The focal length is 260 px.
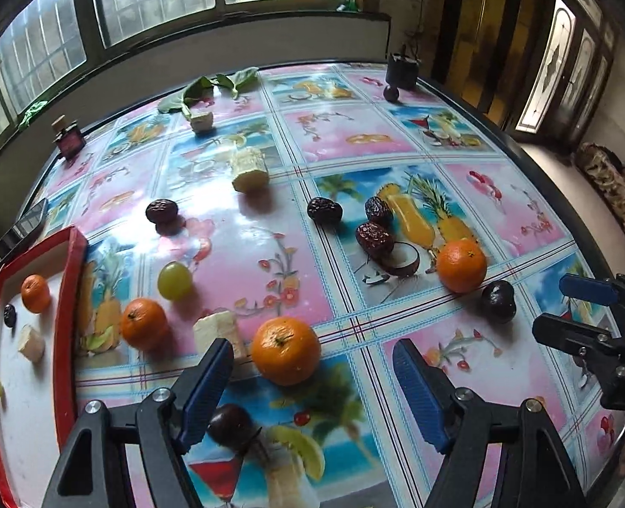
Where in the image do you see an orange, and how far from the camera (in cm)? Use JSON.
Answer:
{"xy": [286, 350], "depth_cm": 11.5}

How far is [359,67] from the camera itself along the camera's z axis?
421mm

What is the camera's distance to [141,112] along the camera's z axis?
0.37m

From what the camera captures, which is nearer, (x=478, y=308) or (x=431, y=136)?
(x=478, y=308)

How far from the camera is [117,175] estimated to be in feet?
0.83

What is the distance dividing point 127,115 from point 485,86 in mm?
1420

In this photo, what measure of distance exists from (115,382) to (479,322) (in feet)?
0.84

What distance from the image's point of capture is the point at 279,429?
11.8 centimetres

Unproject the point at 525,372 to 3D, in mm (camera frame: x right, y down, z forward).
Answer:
(152, 80, 126)

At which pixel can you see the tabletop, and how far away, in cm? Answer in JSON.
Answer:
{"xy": [508, 367], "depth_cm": 13.0}

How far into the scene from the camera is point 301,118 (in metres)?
0.30

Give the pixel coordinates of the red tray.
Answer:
(68, 308)

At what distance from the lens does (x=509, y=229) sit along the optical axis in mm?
197

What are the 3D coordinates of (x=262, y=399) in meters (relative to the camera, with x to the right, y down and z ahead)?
(-0.028, 0.080, 0.128)

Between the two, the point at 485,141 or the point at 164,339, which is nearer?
the point at 164,339

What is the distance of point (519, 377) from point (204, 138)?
388 millimetres

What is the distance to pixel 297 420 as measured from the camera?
122mm

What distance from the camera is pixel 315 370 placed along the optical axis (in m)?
0.14

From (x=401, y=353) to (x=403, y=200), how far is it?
149 millimetres

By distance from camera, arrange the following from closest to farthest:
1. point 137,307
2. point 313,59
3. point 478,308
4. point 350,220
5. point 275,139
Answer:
point 137,307 < point 478,308 < point 350,220 < point 275,139 < point 313,59
